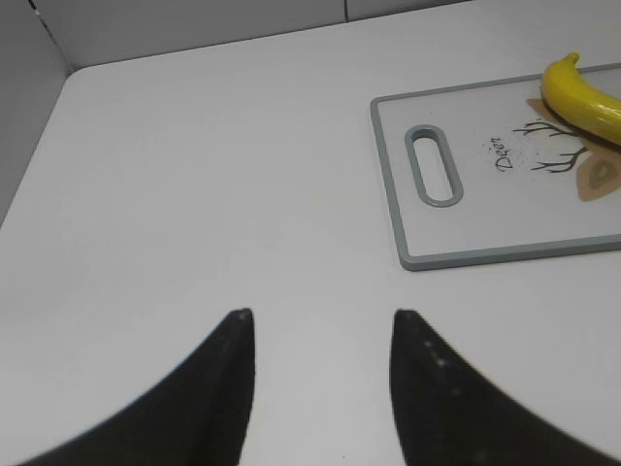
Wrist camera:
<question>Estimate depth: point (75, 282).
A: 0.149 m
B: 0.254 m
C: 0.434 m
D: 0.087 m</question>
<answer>C</answer>
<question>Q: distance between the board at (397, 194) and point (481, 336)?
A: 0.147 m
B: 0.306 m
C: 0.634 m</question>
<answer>A</answer>
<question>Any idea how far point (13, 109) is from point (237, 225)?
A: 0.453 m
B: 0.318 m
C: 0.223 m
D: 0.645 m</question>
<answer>B</answer>
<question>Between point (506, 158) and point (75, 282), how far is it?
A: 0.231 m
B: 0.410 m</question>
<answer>B</answer>
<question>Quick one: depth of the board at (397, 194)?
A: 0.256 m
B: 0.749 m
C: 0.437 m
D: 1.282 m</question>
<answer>C</answer>
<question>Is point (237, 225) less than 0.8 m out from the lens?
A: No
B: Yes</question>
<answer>B</answer>
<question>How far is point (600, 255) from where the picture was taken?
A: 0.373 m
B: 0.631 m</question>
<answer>A</answer>
